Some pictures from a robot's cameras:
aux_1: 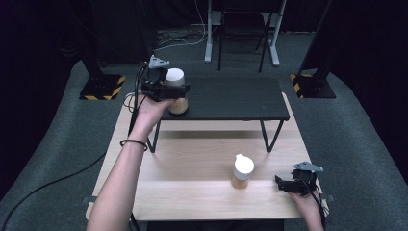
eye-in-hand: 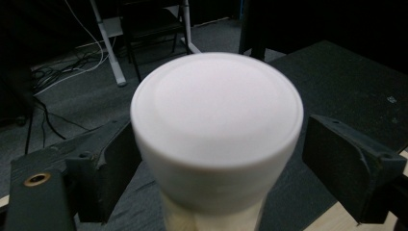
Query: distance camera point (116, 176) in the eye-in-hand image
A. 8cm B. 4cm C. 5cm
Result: A. 8cm
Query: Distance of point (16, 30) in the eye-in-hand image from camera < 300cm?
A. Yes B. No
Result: A. Yes
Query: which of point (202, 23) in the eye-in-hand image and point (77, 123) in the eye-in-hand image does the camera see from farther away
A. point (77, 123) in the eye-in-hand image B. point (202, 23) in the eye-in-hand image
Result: B. point (202, 23) in the eye-in-hand image
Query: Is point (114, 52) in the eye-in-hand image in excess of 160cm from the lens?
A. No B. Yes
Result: B. Yes
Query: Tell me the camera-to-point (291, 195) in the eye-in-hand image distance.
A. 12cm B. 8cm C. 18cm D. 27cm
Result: C. 18cm
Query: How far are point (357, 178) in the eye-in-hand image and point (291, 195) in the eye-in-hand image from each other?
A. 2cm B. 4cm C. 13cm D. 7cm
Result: C. 13cm
